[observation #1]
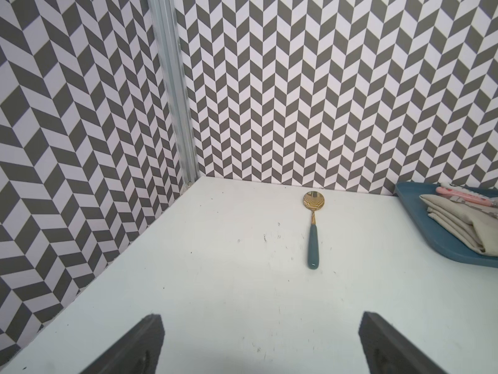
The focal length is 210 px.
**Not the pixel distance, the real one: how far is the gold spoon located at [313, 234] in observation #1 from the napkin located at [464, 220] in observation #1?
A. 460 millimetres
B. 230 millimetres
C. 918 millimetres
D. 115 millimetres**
B

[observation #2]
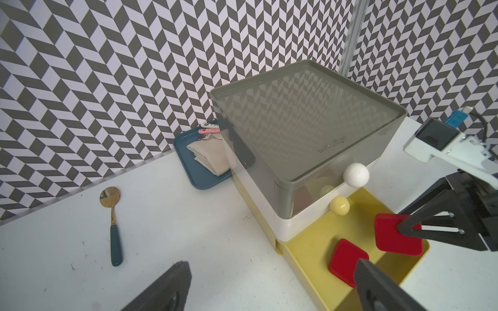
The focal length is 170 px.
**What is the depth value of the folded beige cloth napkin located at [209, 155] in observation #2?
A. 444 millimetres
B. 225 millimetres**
A

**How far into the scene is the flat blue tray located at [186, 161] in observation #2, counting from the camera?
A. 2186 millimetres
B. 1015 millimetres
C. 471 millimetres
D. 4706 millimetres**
C

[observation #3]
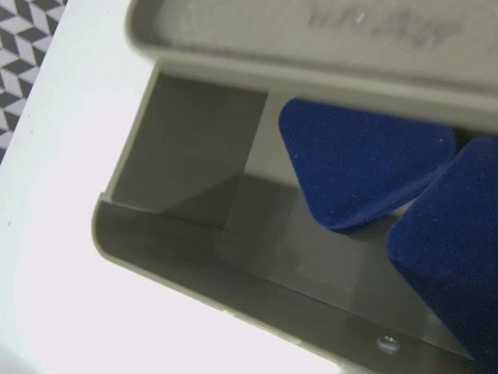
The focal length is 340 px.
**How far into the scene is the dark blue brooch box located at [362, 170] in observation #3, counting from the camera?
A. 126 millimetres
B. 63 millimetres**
A

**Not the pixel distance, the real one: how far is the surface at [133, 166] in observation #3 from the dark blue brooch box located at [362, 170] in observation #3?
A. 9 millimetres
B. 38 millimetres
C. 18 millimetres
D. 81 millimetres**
D

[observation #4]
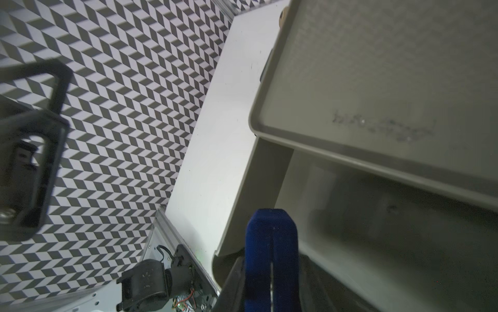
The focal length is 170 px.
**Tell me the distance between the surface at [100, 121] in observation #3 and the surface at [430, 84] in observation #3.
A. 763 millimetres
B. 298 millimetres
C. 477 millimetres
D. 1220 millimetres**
C

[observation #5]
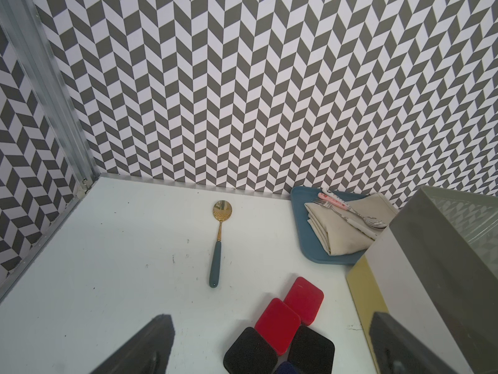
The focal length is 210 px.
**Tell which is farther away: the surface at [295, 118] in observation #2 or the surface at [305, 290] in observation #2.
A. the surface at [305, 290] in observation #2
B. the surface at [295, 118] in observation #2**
A

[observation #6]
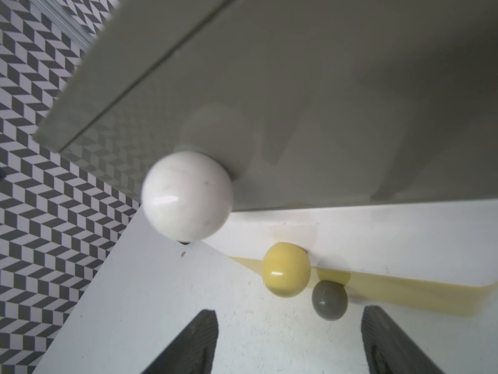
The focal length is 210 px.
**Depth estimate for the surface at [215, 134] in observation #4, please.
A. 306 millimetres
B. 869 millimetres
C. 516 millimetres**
C

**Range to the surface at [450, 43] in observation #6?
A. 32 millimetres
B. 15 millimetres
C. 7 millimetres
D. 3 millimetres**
A

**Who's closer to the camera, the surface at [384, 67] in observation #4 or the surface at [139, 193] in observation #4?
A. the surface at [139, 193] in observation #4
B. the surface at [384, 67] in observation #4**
B

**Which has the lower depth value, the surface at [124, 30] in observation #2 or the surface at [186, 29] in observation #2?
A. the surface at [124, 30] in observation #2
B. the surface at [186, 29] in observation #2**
A

